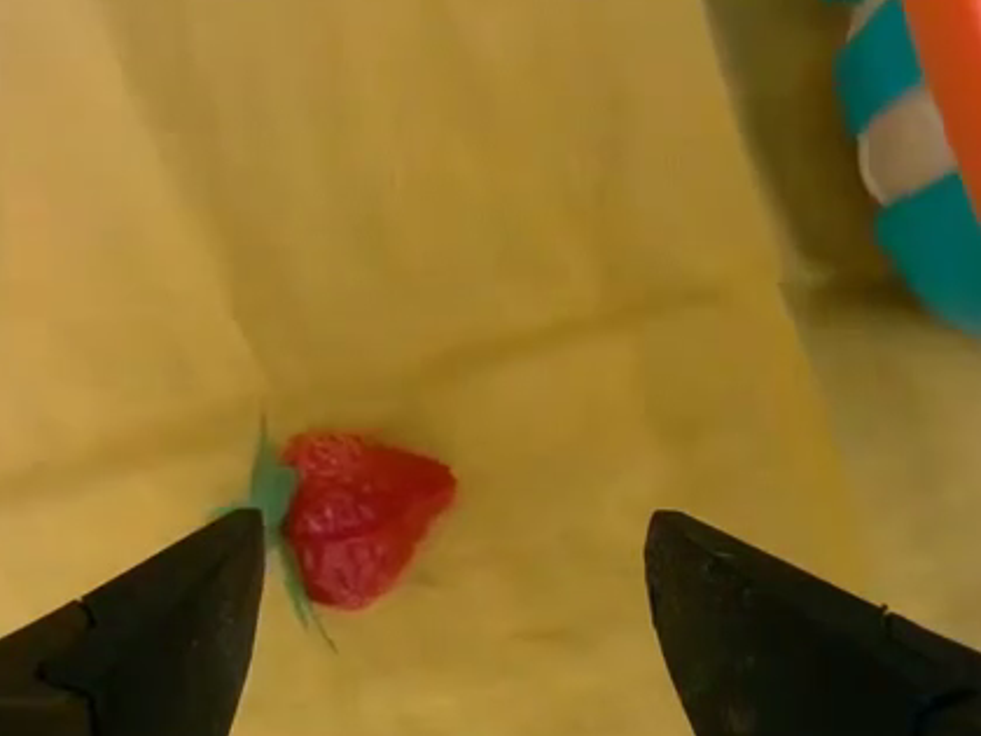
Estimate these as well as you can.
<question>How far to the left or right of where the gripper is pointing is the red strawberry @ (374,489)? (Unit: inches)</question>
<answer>0.5 inches left</answer>
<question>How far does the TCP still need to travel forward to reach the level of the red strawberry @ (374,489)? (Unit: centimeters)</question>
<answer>around 2.8 centimeters</answer>
